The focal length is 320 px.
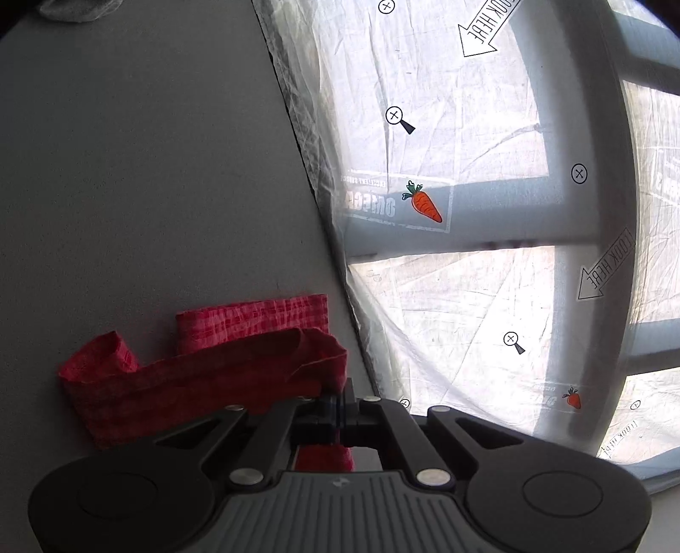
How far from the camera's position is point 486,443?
7.8cm

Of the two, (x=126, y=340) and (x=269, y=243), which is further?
(x=269, y=243)

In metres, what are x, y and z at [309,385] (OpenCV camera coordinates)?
(-0.013, 0.034, 0.141)

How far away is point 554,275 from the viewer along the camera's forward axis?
0.411 meters

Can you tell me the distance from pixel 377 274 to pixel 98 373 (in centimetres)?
44.0

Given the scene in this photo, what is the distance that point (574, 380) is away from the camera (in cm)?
47.7

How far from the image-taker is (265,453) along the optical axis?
70 mm

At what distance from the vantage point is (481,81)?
0.317 meters

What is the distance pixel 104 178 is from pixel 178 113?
11.0cm

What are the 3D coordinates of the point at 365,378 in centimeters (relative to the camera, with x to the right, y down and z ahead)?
(5.3, 13.6, 62.1)

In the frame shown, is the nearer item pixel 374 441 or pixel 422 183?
pixel 374 441

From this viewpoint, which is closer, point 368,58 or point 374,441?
point 374,441

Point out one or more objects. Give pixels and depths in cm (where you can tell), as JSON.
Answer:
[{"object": "translucent white sheet", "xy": [467, 297], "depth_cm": 48.9}, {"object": "grey cloth", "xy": [72, 10]}, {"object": "grey table", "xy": [148, 169], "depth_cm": 21.1}, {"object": "red checked garment", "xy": [204, 374], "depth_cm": 14.9}]

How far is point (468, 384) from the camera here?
57.4 centimetres

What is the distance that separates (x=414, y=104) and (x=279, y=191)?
23.2 centimetres

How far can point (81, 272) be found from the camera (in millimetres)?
161

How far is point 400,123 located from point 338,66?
137 mm

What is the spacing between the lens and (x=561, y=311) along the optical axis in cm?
43.1
